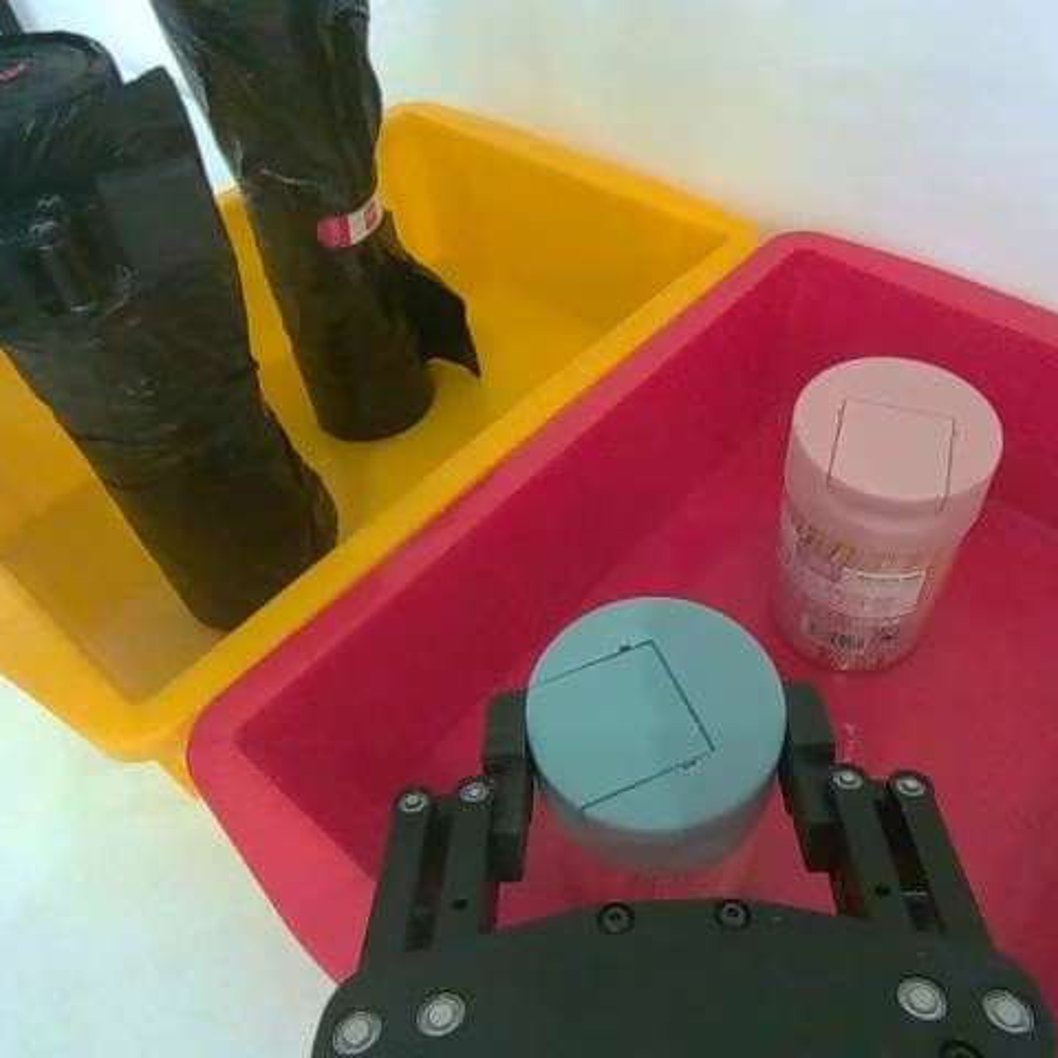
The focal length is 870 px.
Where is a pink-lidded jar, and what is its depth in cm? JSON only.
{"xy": [887, 508], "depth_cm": 19.7}
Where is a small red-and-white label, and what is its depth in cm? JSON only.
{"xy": [349, 221], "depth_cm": 25.7}
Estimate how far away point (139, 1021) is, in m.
0.208
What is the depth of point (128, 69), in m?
0.531
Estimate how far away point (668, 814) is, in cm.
14.5
